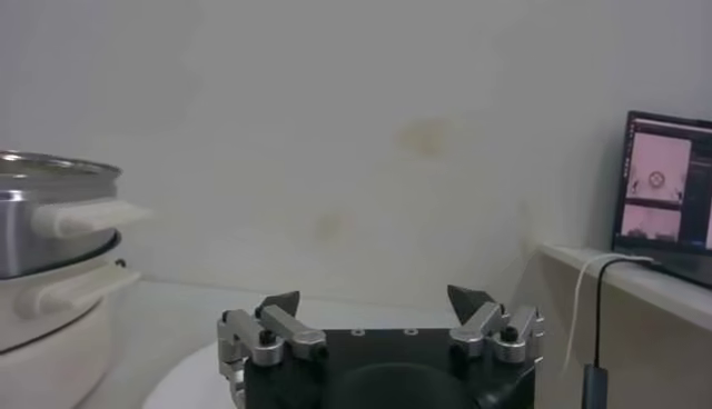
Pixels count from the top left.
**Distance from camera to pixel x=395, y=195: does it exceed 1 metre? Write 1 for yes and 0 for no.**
0

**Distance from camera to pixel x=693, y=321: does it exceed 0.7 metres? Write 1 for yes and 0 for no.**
0

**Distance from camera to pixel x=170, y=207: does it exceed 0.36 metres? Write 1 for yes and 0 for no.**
1

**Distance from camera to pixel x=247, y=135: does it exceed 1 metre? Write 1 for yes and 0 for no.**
0

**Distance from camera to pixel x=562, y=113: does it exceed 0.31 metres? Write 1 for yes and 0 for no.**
1

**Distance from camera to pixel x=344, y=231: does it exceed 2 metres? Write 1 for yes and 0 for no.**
0

